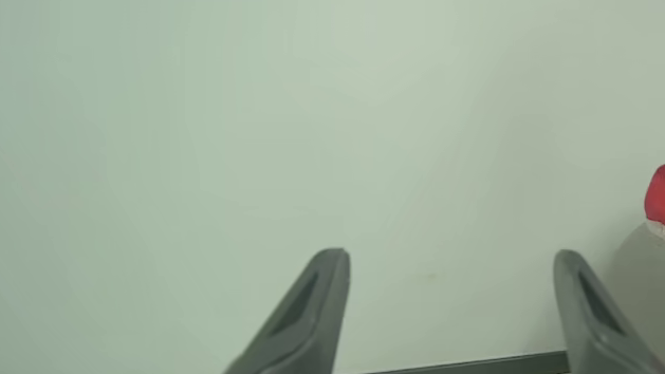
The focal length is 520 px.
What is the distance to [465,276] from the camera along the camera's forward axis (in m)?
0.71

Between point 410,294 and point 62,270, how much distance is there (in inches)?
17.03

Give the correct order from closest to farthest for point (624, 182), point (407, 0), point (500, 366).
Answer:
point (407, 0) → point (624, 182) → point (500, 366)

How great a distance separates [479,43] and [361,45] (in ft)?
0.45

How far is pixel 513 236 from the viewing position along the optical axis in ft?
2.28

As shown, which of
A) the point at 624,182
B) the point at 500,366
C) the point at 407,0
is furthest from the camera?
the point at 500,366

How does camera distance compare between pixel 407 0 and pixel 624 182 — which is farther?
pixel 624 182

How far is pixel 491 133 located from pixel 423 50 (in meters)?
0.14

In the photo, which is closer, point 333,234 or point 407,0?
point 407,0

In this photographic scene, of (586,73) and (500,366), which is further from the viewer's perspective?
(500,366)

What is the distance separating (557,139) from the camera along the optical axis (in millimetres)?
647

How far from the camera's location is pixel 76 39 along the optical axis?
0.59m

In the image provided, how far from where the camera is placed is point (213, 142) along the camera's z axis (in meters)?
0.63

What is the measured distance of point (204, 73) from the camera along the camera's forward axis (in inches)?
23.92

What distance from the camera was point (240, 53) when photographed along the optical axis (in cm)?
60.2

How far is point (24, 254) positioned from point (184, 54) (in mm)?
306

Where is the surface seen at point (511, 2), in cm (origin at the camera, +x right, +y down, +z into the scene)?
(20.5, -21.5, 58.7)

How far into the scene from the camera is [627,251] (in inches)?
24.52

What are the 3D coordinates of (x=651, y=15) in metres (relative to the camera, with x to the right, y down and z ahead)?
(0.394, -0.220, 0.594)

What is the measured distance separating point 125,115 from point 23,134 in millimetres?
106

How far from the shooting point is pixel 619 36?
1.974ft

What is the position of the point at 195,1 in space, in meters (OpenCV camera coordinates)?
(-0.134, -0.187, 0.583)

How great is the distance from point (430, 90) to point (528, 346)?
1.460ft
